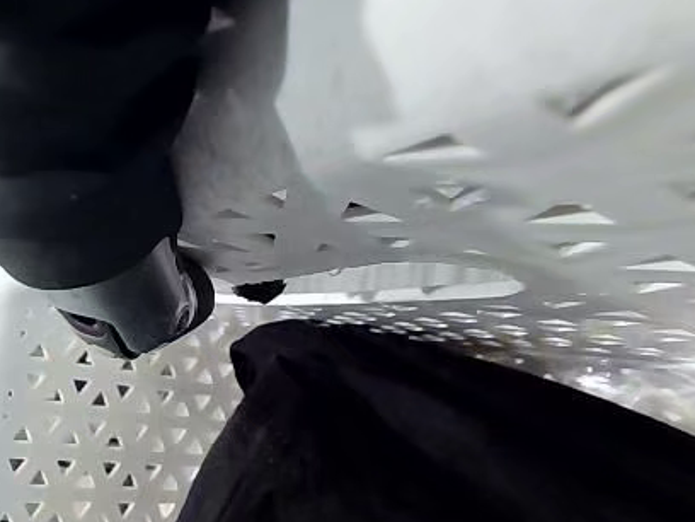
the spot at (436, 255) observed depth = 10.0 centimetres
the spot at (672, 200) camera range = 6.9 centimetres
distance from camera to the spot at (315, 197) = 7.9 centimetres
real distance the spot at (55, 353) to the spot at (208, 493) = 8.1 centimetres
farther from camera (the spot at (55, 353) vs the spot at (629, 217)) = The spot at (55, 353)
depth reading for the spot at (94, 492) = 20.1 centimetres
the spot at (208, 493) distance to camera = 18.6 centimetres
